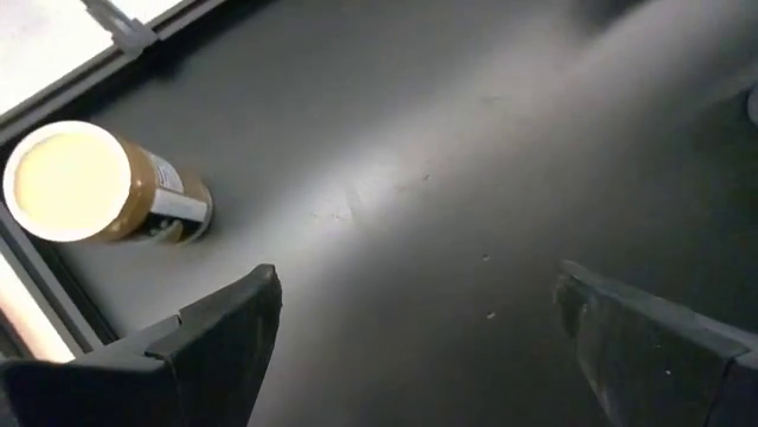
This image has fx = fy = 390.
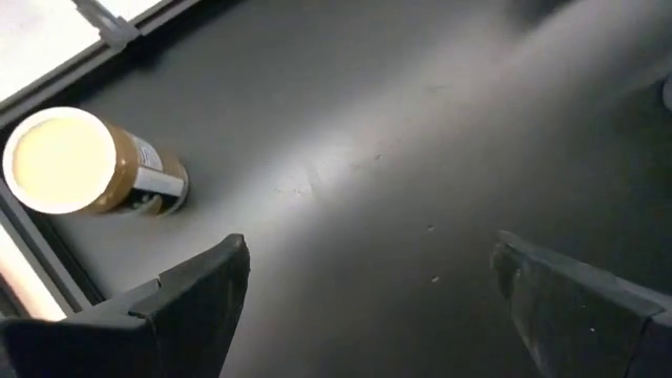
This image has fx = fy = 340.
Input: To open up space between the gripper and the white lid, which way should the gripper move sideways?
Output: right
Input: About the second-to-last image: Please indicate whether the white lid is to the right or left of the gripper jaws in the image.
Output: left
